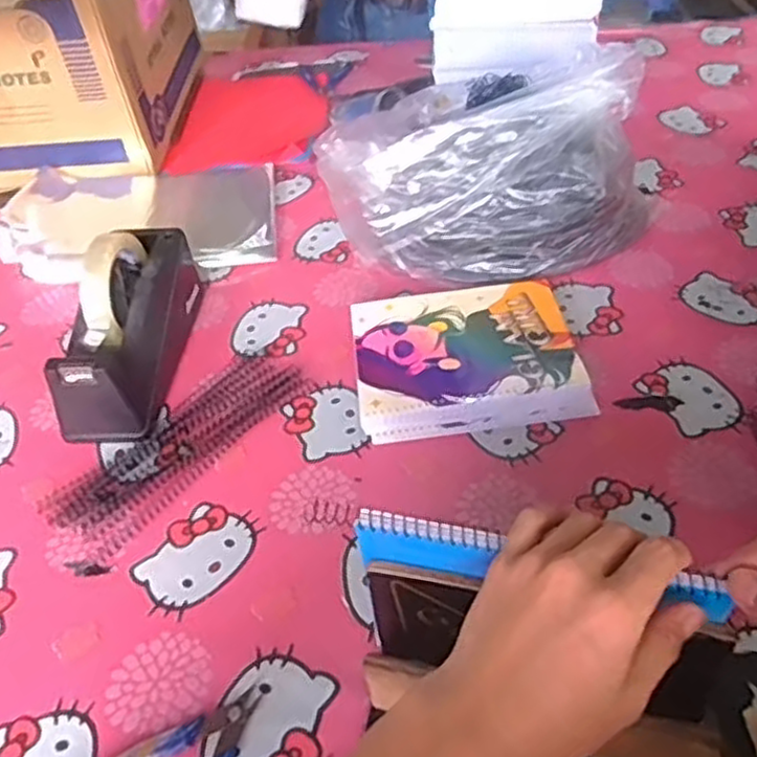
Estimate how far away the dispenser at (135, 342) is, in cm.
67.1
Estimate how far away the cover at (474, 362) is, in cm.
67.7
